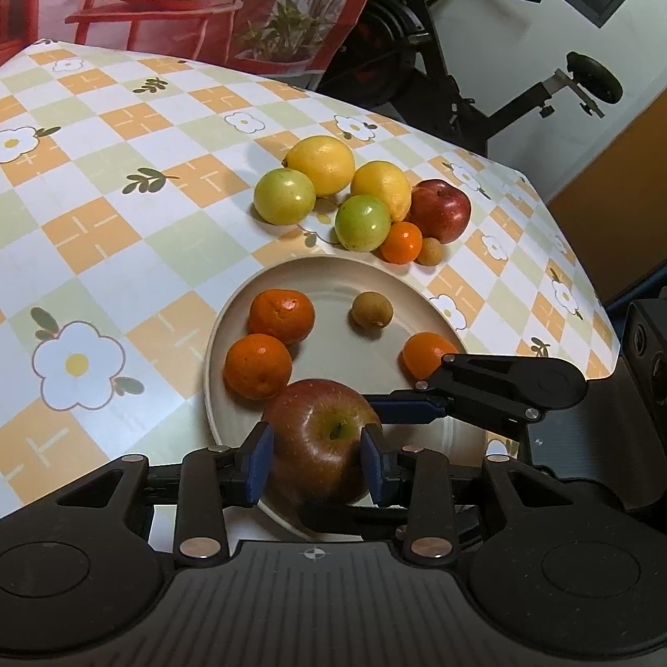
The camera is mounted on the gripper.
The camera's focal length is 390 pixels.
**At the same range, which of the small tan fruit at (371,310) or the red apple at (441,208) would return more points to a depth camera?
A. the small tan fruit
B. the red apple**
B

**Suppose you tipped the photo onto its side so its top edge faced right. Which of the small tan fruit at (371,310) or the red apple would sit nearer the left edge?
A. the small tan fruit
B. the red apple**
A

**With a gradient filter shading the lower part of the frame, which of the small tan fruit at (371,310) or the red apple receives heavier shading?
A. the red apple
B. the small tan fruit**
B

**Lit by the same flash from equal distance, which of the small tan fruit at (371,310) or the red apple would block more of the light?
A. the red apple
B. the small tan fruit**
A

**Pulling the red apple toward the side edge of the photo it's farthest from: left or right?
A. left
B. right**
A

